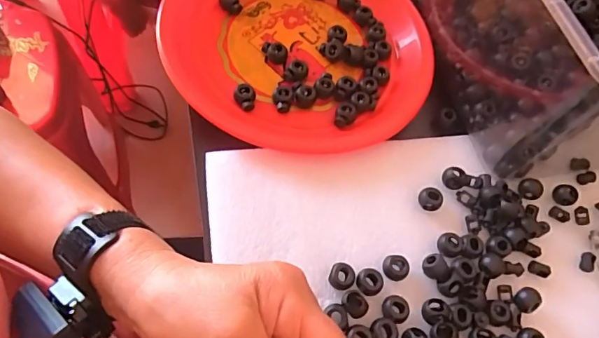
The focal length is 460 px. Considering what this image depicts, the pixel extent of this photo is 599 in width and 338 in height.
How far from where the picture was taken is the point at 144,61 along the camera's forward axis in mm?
1242

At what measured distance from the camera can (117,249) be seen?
0.26 metres

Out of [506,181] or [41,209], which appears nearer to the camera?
[41,209]

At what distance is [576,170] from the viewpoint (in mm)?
378

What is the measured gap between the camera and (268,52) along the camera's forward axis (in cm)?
38.8

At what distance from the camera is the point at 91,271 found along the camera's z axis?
0.839ft

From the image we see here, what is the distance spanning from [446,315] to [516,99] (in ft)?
0.62

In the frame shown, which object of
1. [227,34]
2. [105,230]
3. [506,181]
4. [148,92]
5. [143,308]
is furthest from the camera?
[148,92]

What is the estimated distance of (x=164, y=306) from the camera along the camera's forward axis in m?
0.23

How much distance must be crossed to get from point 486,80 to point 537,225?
0.411ft

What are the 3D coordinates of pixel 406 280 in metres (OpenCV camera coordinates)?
(0.074, 0.076, 0.314)

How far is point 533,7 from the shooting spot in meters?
0.40

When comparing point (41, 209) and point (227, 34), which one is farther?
point (227, 34)

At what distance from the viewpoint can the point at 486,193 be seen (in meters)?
0.35

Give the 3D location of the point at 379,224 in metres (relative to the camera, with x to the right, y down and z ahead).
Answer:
(0.058, 0.040, 0.332)

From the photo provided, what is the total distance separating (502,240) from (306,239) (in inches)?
5.63

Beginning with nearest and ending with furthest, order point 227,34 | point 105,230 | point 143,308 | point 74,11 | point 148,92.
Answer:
point 143,308
point 105,230
point 227,34
point 74,11
point 148,92

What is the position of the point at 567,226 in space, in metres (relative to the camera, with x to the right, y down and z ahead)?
(0.208, 0.045, 0.355)

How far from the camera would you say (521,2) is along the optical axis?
1.321 feet

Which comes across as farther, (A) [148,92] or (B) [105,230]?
(A) [148,92]

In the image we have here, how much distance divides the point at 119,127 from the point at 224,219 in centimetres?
91.8

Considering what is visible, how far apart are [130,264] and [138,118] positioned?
960 mm

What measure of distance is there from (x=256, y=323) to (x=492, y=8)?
35.4cm
